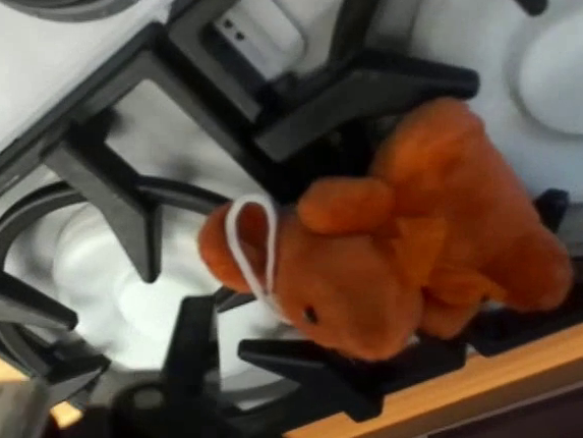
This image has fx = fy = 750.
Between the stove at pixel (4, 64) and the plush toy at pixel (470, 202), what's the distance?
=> 12.1cm
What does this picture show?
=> An orange stuffed animal with a white string loop lies on the black grates of a white stovetop, with a wooden edge below and a small white object near the top.
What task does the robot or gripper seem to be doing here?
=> Possibly picking up a plush toy
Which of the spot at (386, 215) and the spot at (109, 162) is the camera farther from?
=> the spot at (109, 162)
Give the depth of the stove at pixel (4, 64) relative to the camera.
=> 19.0cm
